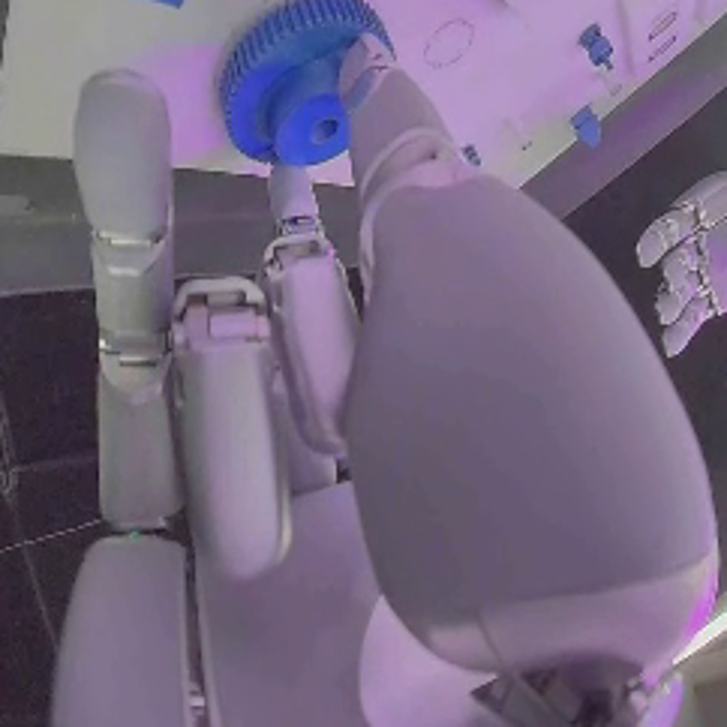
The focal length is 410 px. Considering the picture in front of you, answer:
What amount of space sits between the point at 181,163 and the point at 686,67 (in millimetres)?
452

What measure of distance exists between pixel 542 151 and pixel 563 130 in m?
0.03

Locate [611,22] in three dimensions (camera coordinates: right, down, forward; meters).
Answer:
(0.140, -0.147, 0.164)

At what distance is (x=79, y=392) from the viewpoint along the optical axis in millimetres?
620

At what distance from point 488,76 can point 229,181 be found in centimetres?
13.6

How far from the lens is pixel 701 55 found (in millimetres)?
261

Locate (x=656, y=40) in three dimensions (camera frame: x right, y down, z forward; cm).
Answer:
(19.3, -16.0, 18.3)

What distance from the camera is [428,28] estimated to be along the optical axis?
0.424 ft

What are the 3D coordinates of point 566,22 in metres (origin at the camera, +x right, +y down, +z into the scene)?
(0.099, -0.129, 0.150)

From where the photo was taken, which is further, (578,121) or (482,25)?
(578,121)

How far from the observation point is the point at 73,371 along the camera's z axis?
61.9cm

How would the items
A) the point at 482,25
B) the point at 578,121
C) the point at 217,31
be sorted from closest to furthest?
the point at 217,31 → the point at 482,25 → the point at 578,121

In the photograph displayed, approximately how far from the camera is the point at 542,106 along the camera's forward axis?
22.9 centimetres

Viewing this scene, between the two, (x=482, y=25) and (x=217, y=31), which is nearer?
(x=217, y=31)

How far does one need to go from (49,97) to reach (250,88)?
0.07 meters

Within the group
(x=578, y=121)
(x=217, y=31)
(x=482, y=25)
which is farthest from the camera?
(x=578, y=121)

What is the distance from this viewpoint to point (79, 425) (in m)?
0.61

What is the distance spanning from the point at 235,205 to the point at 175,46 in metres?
0.10

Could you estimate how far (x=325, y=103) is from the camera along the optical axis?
10.7 cm

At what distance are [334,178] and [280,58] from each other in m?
0.11

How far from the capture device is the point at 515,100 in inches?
8.12

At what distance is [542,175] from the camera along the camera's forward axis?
0.37 m
